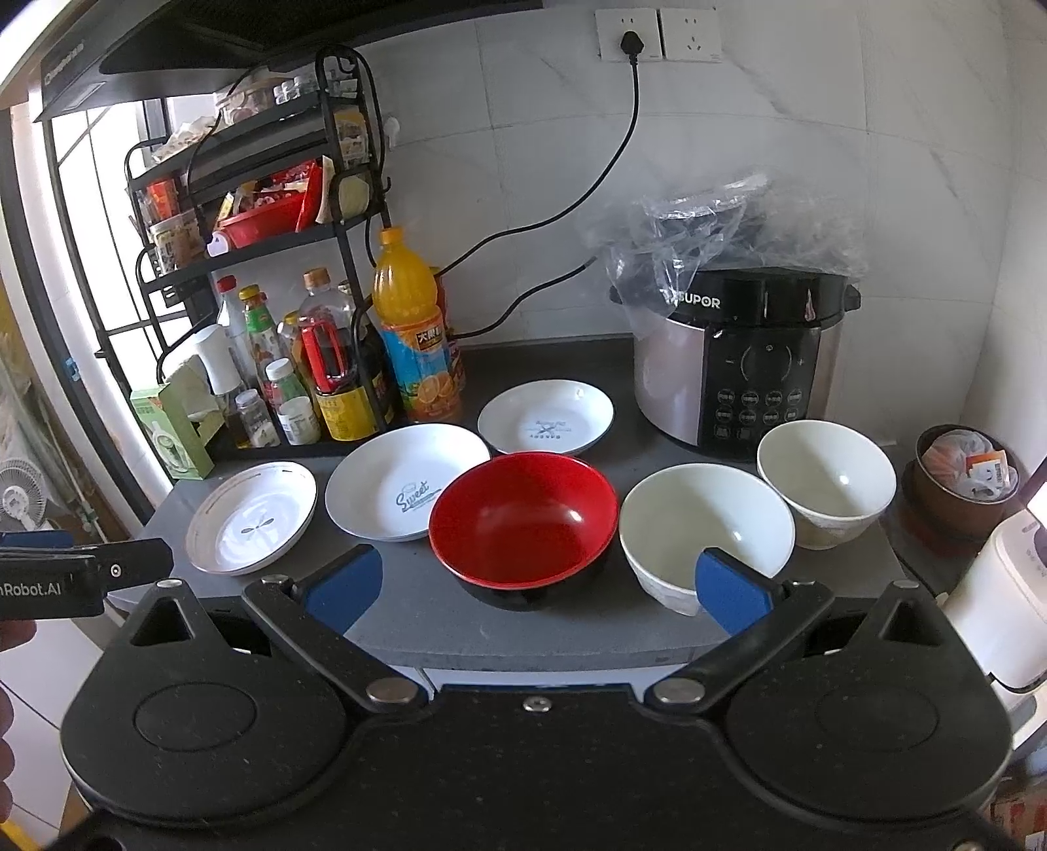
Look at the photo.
In reality, the red-rimmed bowl at <521, 527> is 0.169 m wide.
The red-rimmed bowl at <521, 527> lies at a distance from the Supor rice cooker at <743, 359> of about 0.290 m.
